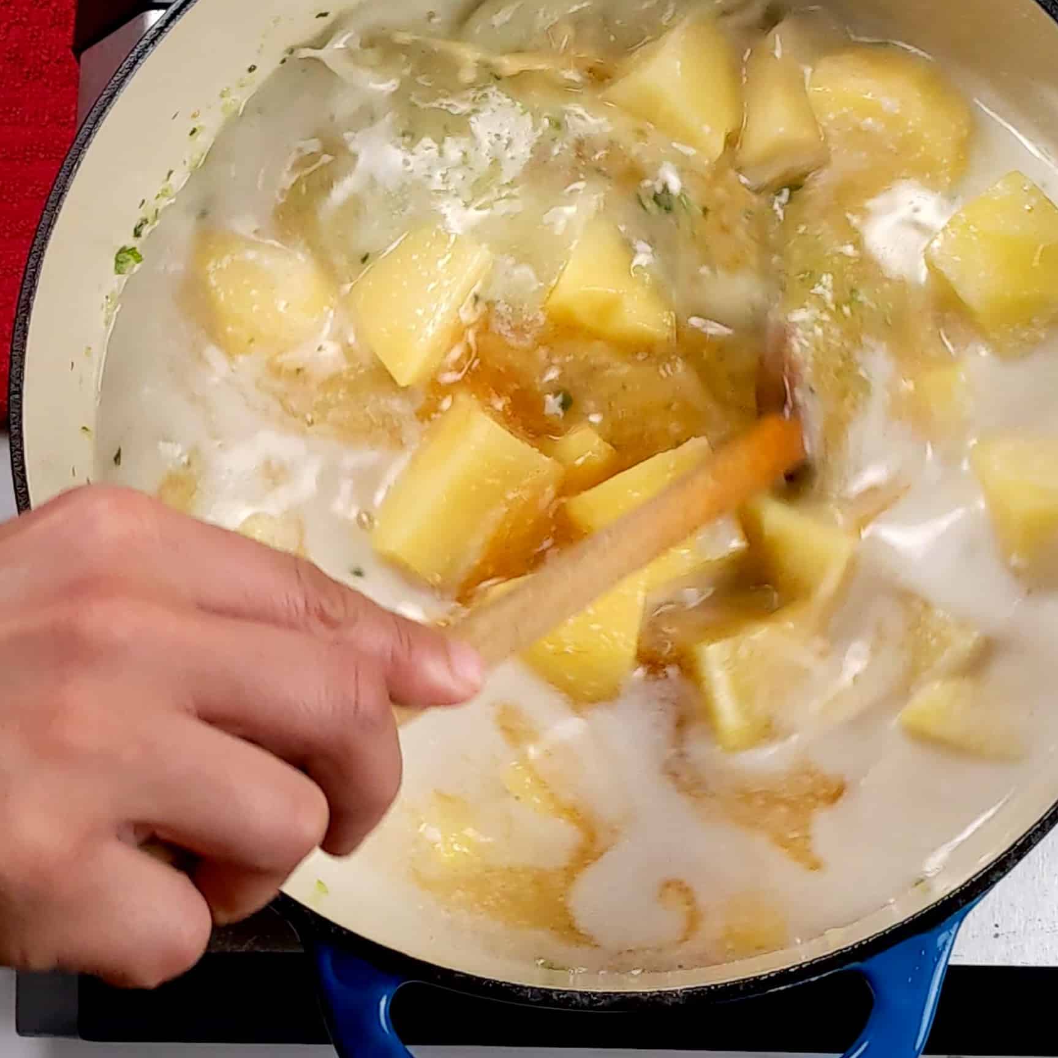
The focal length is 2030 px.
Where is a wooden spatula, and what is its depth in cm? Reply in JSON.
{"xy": [631, 541], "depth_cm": 45.9}
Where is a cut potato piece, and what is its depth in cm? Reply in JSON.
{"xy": [463, 496], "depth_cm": 50.1}
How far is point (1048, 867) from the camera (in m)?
0.488
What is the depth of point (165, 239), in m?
0.506
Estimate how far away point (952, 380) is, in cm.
50.7
